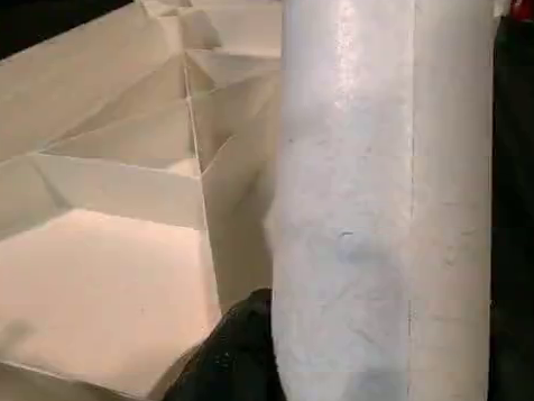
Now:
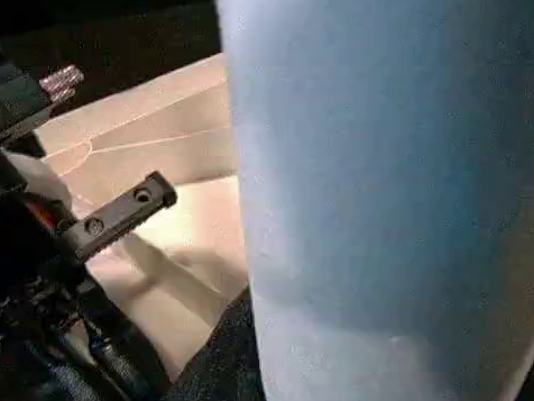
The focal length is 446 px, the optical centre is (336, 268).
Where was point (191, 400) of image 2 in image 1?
on the gripper
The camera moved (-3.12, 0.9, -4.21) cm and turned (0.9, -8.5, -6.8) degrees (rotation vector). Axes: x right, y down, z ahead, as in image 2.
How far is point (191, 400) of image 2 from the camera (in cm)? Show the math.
Match in image 1: it moves with the camera, so can't triangulate
Depth by eye ≈ 6.8 cm
